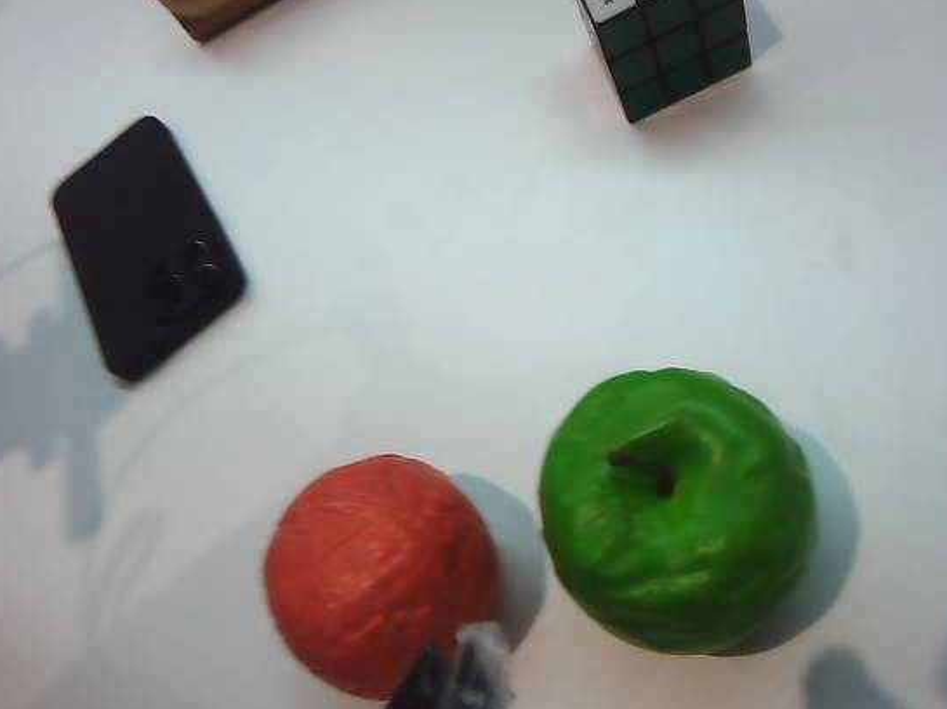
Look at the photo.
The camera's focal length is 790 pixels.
1. If the hand sits mid-frame, which side of it, right or left, has more room to spare because of the apple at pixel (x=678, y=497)?
left
2. For the shortest reach from an image edge to the apple, should the arm enter from the left or right edge?
right
